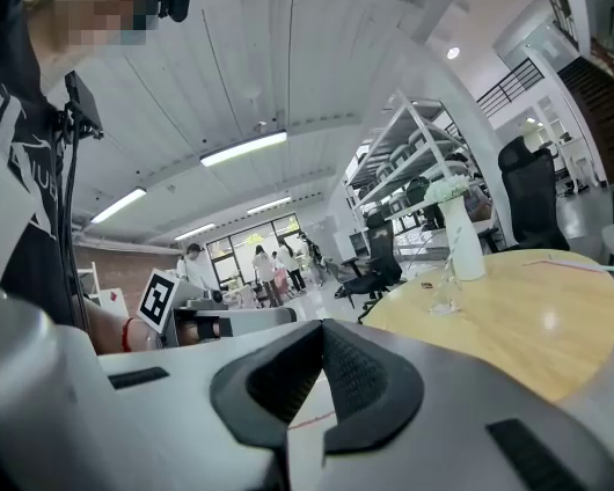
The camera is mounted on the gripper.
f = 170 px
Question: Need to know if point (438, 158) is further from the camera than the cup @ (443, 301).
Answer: yes

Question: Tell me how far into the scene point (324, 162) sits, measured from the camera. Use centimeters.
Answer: 408.2 centimeters

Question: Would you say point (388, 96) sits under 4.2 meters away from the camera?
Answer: yes

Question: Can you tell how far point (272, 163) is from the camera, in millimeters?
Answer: 3380 millimeters

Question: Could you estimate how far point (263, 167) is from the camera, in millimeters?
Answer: 3405 millimeters

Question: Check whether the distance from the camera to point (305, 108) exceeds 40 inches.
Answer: yes

